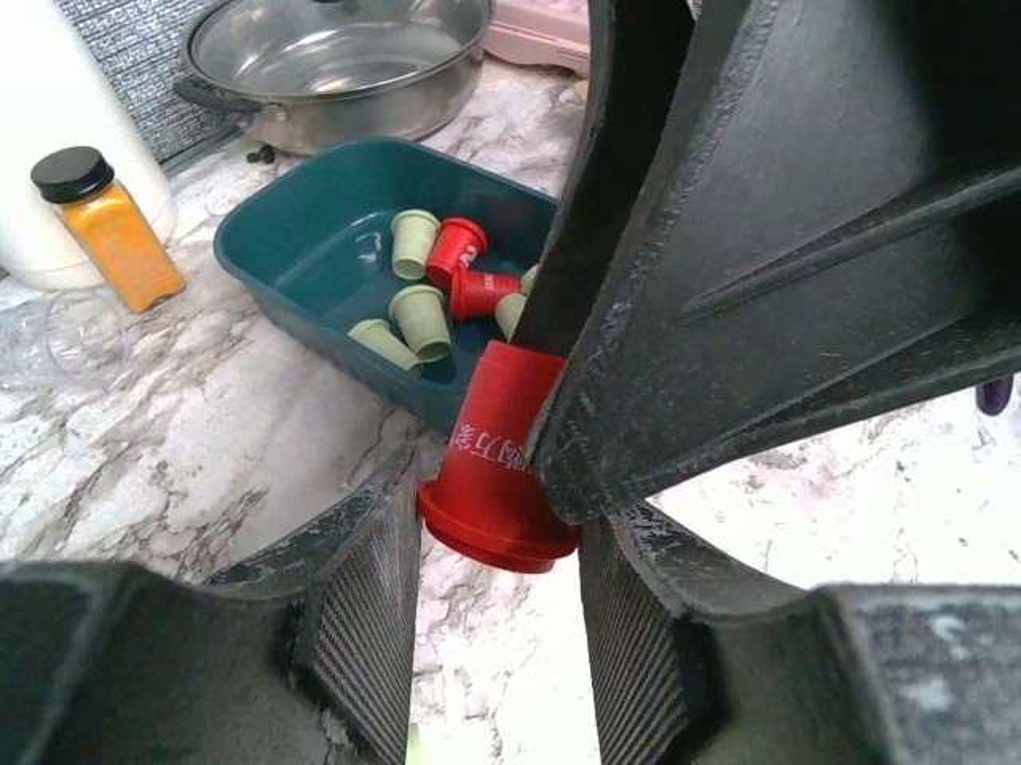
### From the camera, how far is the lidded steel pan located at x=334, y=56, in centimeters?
64.3 cm.

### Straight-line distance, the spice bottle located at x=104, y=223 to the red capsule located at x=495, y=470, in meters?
0.391 m.

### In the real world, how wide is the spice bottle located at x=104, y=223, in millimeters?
44 mm.

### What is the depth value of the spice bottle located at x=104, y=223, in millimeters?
393 mm.

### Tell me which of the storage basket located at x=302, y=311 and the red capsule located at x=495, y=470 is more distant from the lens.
The storage basket.

